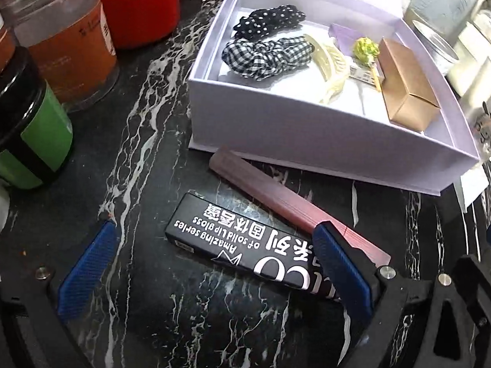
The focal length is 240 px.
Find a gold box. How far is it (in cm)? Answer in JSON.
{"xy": [404, 88], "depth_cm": 14.9}
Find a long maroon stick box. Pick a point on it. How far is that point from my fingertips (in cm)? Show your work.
Where the fingertips would meet: pixel (211, 214), depth ≈ 13.1 cm
Long maroon stick box: pixel (276, 197), depth ≈ 13.0 cm
Forward = object depth - fingertip depth = 13.0 - 13.1 = -0.1 cm
Right of the fingertips ≈ 3.7 cm
Down from the fingertips ≈ -1.0 cm
Straight-line distance = sqrt(forward^2 + right^2 + down^2) = sqrt((-0.1)^2 + 3.7^2 + (-1.0)^2) = 3.8 cm
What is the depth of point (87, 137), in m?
0.163
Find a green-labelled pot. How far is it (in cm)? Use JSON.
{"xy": [19, 130], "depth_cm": 10.1}
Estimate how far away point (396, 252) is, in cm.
11.8
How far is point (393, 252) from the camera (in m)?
0.118
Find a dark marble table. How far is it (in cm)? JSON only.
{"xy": [144, 130], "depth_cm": 16.6}
